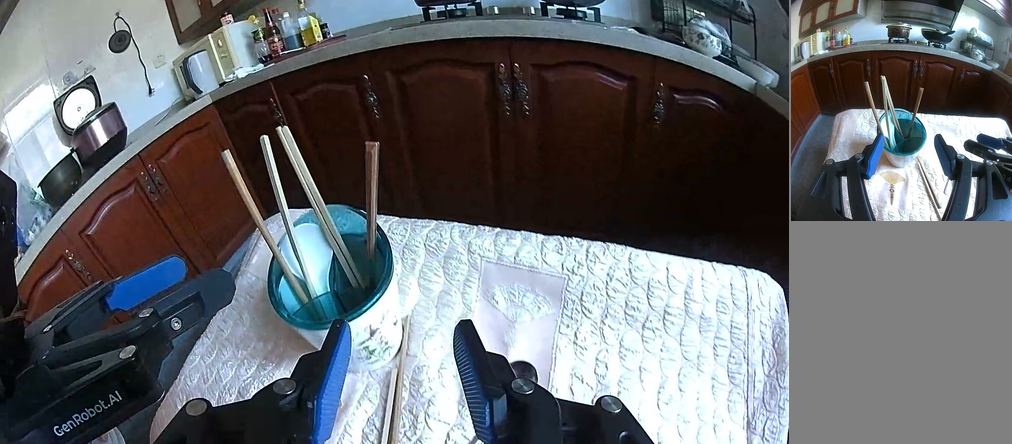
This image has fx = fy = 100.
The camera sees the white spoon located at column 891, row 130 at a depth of 27.5 cm.
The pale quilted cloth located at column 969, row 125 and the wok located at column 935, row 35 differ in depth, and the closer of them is the pale quilted cloth.
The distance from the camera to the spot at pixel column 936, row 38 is 79.6 cm.
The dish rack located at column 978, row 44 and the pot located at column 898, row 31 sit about 102.0 cm from each other.
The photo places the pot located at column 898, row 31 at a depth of 76.1 cm.
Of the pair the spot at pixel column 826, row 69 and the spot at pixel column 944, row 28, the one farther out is the spot at pixel column 944, row 28.
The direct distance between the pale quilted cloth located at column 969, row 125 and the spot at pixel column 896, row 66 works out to 70.1 cm.
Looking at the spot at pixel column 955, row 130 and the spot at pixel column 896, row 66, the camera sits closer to the spot at pixel column 955, row 130.
